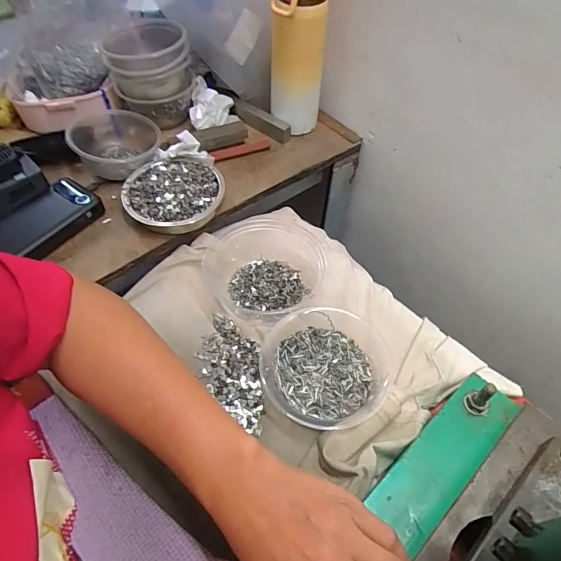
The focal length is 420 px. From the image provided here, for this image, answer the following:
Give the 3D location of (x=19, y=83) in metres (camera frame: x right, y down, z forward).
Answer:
(-0.418, -0.315, 0.666)

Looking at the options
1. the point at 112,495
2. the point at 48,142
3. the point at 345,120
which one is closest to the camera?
the point at 112,495

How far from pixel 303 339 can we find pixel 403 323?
13.0cm

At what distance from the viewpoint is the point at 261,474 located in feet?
0.866

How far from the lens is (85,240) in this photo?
0.509 m

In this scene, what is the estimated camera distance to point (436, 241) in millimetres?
625

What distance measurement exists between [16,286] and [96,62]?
18.87 inches

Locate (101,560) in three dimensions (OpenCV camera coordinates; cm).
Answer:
(-14.5, 22.7, 33.8)

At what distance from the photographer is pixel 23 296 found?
0.289 m

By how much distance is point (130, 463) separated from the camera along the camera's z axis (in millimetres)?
381

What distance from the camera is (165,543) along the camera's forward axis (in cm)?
34.3

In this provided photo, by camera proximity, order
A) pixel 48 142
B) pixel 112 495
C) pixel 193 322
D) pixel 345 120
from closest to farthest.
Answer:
1. pixel 112 495
2. pixel 193 322
3. pixel 48 142
4. pixel 345 120

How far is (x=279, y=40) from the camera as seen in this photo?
0.537m

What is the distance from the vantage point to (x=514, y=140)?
0.456 meters

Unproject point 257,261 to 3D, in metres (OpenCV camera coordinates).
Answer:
(-0.029, -0.023, 0.523)

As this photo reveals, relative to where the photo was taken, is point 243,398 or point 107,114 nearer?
point 243,398

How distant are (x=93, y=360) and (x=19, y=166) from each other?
0.360 metres

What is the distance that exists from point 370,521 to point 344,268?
1.048ft

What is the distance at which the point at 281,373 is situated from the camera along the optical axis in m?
0.406

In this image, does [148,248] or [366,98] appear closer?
[148,248]

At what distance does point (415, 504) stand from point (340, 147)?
19.23 inches

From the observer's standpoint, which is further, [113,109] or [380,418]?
[113,109]

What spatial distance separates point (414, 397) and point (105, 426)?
302 millimetres
